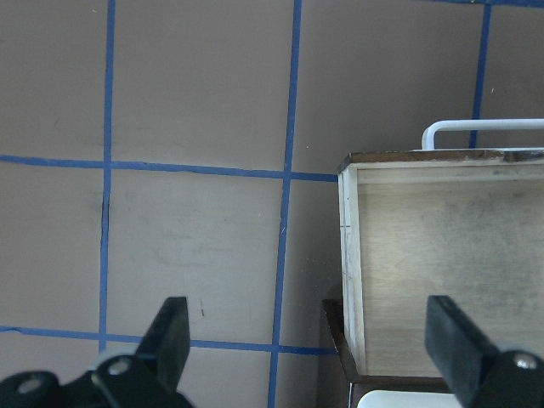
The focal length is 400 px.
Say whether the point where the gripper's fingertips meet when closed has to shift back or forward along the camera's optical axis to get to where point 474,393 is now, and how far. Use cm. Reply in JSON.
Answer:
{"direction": "back", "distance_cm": 8.2}

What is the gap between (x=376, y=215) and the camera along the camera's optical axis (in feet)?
1.376

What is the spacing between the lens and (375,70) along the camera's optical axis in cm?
51.2

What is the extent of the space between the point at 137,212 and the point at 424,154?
1.207ft

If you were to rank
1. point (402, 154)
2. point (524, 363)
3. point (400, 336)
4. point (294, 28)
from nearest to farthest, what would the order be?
point (524, 363) → point (402, 154) → point (400, 336) → point (294, 28)

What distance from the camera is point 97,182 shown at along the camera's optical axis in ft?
1.731

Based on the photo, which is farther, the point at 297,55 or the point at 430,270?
the point at 297,55

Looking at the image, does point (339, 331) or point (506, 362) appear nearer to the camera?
point (506, 362)

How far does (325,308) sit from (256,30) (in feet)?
1.198

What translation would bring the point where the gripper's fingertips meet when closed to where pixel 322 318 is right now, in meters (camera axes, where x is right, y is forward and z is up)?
(0.045, 0.356, -0.111)

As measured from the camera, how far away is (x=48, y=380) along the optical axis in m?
0.093

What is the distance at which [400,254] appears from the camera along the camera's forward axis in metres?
0.415

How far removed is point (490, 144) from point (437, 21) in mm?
173

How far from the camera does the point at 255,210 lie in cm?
52.8

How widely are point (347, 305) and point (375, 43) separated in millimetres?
330

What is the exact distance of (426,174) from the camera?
40.4 centimetres

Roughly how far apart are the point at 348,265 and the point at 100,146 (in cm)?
35.9

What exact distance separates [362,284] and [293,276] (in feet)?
0.457

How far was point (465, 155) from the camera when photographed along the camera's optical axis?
357 mm

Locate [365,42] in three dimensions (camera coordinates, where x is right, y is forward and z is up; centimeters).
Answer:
(11.2, 51.0, 20.6)

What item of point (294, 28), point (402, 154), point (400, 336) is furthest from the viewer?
point (294, 28)

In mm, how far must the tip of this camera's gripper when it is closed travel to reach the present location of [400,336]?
292

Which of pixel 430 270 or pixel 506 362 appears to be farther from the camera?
pixel 430 270

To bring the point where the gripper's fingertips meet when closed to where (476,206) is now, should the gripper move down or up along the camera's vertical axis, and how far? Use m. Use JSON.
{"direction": "up", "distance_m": 0.035}

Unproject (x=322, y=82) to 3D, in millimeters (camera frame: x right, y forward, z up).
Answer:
(57, 514, 157)

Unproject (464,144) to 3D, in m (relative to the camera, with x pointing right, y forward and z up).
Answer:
(0.242, 0.518, 0.077)

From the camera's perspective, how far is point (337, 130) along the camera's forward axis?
20.43 inches
